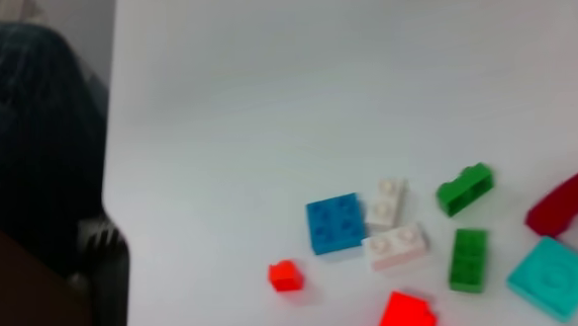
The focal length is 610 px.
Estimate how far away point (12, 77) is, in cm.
114.2
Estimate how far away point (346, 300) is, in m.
0.333
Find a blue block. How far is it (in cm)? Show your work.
Pixel: (553, 277)
Endpoints: (535, 304), (572, 250)
Span in pixels = sqrt((572 - 535)**2 + (304 - 250)**2) = 65 px
Physical span ~ 3.3 cm
Distance = focal length * physical span / span in pixels = 610 * 3.3 / 65 = 31.0 cm
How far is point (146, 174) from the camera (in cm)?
44.0
